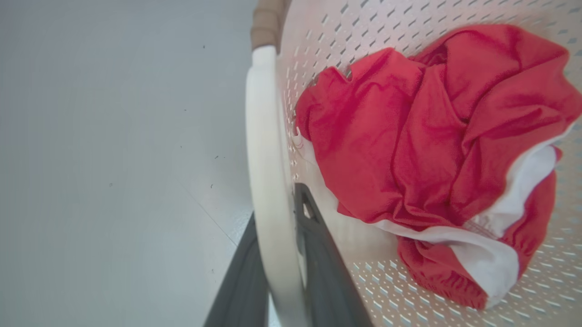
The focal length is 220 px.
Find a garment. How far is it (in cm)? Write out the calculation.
Location: (431, 131)
Edge pixels: (393, 232), (484, 25)
Apparent size = √((484 - 393)² + (232 - 25)²) = 226 px
True size ≈ 17.4 cm
Depth = focal length × true size / apparent size = 220 × 17.4 / 226 = 16.9 cm
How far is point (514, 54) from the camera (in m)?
0.151
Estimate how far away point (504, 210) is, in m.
0.138
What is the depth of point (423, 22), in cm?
16.3
